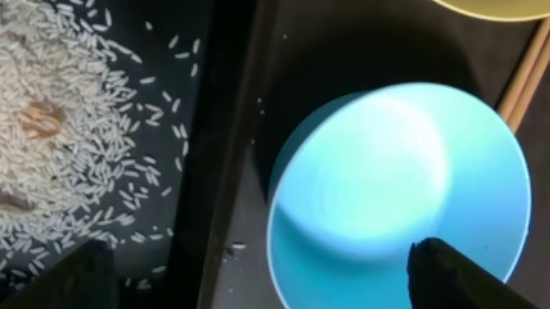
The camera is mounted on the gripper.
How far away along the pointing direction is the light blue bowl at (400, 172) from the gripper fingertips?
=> 13.6 cm
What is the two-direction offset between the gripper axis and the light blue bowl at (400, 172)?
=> 7.2 cm to the right, then 7.6 cm down
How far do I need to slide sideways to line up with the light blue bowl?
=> 7.2 cm to the right
